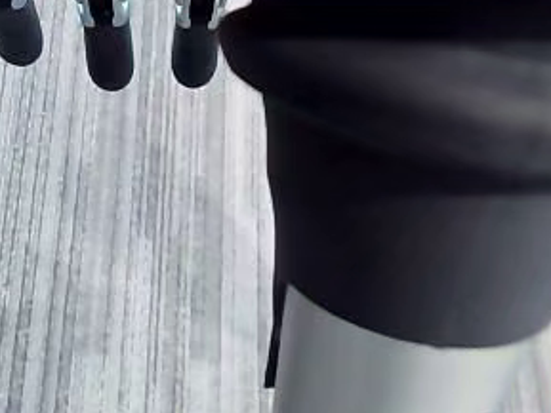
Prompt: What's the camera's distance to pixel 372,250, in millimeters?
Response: approximately 69 mm

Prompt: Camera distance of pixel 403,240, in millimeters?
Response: approximately 67 mm

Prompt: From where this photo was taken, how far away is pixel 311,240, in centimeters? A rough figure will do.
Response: approximately 7 cm

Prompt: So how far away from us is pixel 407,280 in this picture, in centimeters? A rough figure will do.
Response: approximately 7 cm

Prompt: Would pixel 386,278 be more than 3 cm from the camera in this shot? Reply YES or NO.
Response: YES

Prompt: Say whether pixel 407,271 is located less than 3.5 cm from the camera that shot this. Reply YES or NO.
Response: NO

